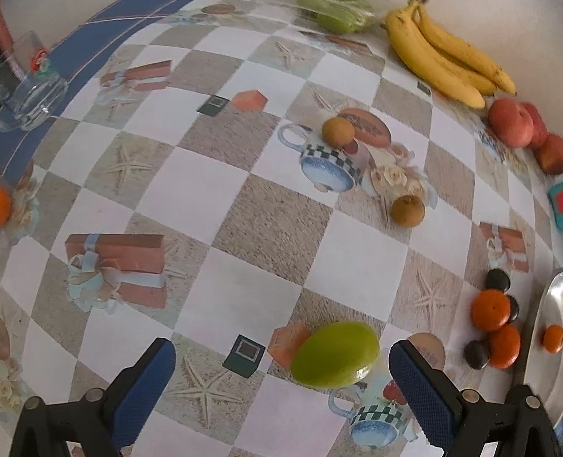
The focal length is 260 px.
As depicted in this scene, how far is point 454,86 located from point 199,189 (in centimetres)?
32.3

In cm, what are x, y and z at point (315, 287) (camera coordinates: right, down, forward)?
(2.3, 3.9, 16.8)

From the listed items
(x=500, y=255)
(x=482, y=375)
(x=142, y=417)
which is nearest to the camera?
(x=142, y=417)

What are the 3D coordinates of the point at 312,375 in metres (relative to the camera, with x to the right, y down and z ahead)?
(0.017, 0.081, 0.125)

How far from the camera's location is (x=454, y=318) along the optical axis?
172mm

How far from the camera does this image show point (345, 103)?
22.2 centimetres

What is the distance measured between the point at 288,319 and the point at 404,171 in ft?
0.523

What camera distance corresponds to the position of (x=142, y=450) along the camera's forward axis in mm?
114

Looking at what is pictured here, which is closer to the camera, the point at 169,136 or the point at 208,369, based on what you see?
the point at 208,369

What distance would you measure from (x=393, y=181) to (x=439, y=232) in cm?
5.9

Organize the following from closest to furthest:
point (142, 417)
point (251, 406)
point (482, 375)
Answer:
point (142, 417)
point (251, 406)
point (482, 375)

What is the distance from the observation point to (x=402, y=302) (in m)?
0.171

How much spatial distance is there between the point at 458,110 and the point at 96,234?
412 millimetres

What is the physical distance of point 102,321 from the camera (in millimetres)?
143

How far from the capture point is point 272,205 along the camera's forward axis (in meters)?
0.183

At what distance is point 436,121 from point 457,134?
0.106 feet

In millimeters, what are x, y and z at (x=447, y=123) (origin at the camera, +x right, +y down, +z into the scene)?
(189, -130, 237)

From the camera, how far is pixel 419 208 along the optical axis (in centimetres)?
17.2

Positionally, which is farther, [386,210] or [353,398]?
[386,210]

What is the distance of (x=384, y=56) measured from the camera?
0.266 meters

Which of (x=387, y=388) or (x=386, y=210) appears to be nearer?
(x=387, y=388)

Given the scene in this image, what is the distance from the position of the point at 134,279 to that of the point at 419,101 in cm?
32.8

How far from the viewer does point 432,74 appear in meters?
0.242
